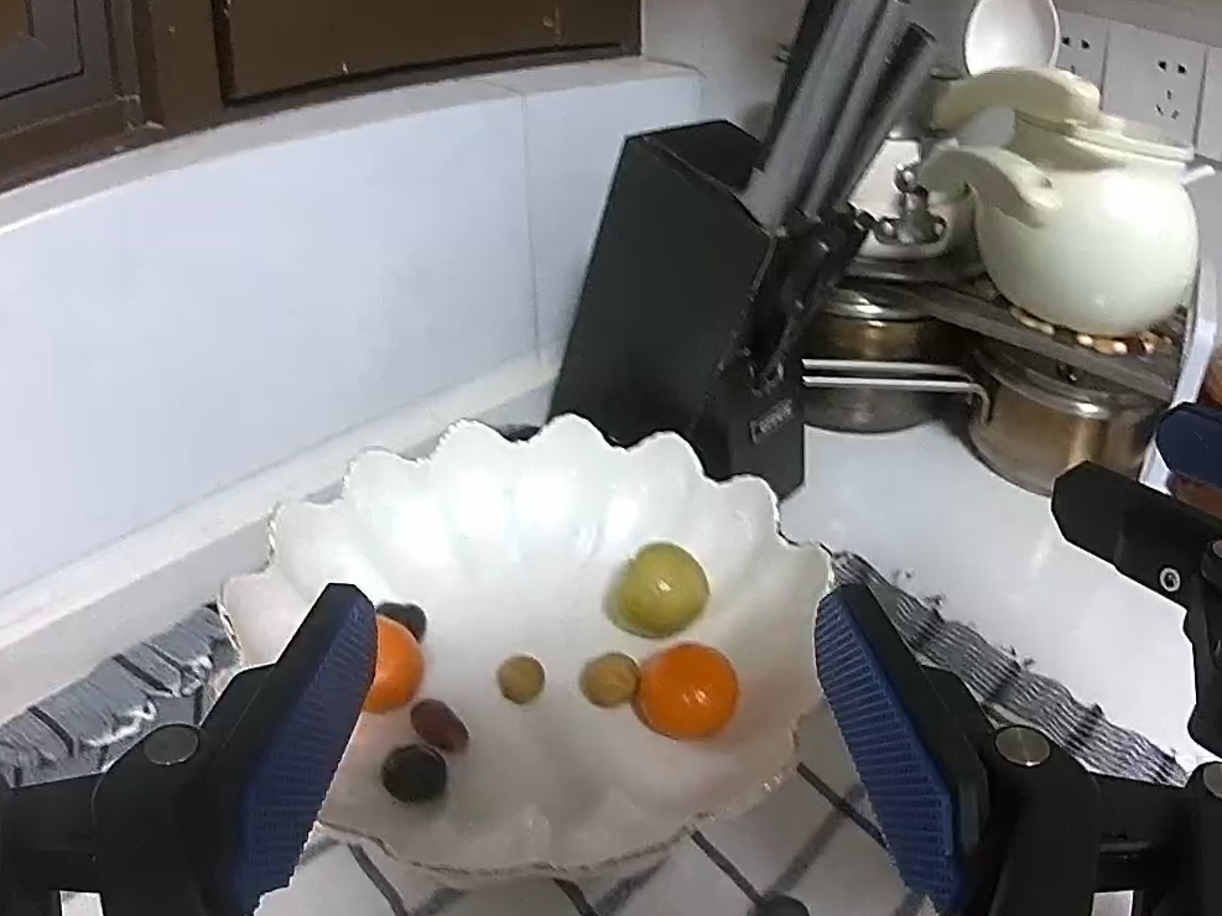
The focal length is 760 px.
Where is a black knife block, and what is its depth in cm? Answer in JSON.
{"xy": [682, 307], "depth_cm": 40.6}
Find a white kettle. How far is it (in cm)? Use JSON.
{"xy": [1082, 206], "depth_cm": 36.0}
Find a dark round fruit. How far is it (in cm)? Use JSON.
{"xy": [415, 770], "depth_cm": 28.7}
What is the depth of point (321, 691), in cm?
9.1
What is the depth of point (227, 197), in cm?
35.1
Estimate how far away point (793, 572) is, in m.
0.35
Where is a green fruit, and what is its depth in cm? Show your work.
Pixel: (663, 586)
Edge pixels: (630, 630), (690, 555)
Span in pixels = √((690 - 630)² + (630 - 555)²) = 96 px
Actual span ≈ 4.8 cm
Depth = focal length · actual span / span in pixels = 760 · 4.8 / 96 = 38.0 cm
